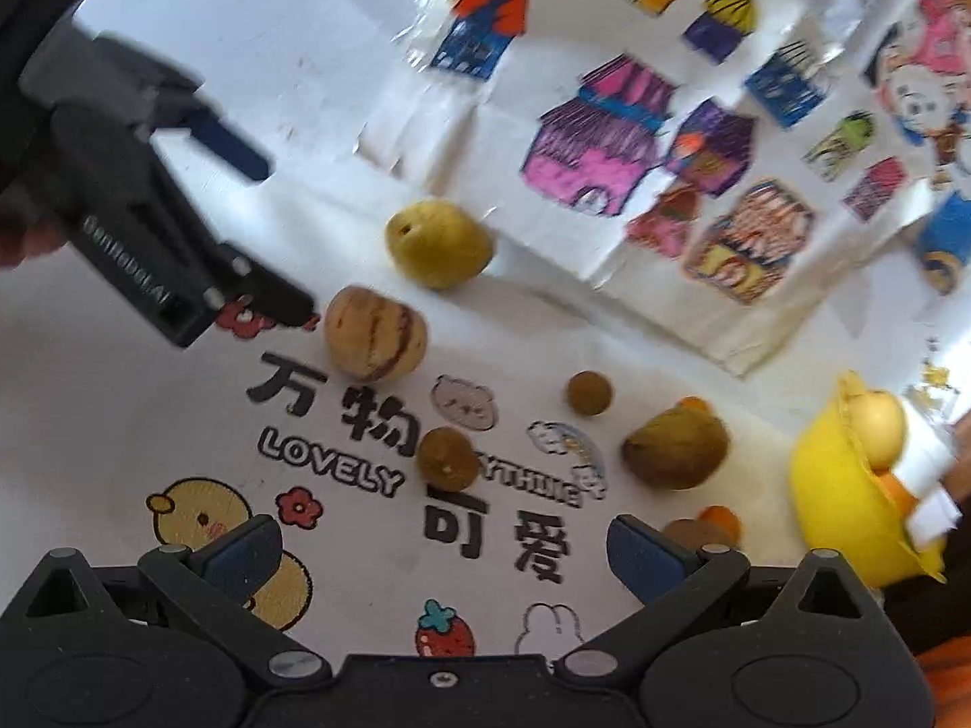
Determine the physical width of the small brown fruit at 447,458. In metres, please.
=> 0.027 m
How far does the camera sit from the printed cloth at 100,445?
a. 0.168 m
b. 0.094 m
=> a
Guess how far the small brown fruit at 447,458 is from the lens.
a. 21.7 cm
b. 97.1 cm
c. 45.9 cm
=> a
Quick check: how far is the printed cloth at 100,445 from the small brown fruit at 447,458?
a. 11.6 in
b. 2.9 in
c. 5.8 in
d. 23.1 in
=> c
